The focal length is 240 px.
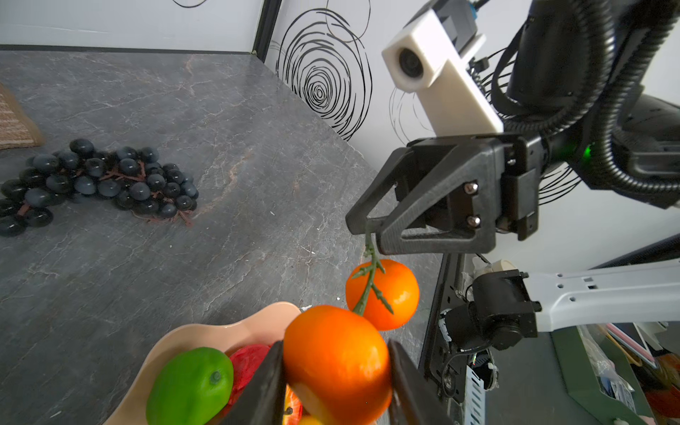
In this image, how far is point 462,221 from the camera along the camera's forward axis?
157 mm

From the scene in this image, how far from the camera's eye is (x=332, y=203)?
0.474 meters

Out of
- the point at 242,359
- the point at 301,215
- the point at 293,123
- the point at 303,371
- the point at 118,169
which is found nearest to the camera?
the point at 303,371

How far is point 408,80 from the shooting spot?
0.520 feet

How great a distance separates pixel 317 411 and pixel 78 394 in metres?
0.245

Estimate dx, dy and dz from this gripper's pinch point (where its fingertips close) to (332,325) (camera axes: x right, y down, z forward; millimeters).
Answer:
(-1, -17, -14)

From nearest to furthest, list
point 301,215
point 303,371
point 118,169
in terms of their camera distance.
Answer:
point 303,371 → point 118,169 → point 301,215

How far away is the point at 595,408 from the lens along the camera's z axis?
0.490 metres

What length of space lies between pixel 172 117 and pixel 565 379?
92.5 cm

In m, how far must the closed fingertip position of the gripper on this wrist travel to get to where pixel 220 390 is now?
0.119

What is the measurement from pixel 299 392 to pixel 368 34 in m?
0.674

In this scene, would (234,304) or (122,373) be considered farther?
(234,304)

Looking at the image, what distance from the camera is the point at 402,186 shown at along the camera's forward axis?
0.198 m

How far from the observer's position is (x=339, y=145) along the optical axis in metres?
0.614

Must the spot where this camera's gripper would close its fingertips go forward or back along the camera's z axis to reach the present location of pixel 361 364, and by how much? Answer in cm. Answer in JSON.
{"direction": "back", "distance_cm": 2.0}

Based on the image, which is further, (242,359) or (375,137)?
(375,137)

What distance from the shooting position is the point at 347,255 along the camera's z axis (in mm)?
417

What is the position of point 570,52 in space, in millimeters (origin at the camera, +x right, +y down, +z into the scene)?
(144, -95, 148)

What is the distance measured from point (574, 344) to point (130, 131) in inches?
37.39

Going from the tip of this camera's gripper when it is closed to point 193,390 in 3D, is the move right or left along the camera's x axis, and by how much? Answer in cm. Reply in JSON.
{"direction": "left", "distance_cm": 9.1}

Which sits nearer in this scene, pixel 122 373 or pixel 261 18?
pixel 122 373

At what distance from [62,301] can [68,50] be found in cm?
38.7

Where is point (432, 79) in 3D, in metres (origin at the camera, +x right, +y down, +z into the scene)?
(0.058, -0.078, 0.145)

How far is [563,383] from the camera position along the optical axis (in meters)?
0.523

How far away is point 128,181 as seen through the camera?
269mm

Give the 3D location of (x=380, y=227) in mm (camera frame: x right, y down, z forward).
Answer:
(26, 6, 143)

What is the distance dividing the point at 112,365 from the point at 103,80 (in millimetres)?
391
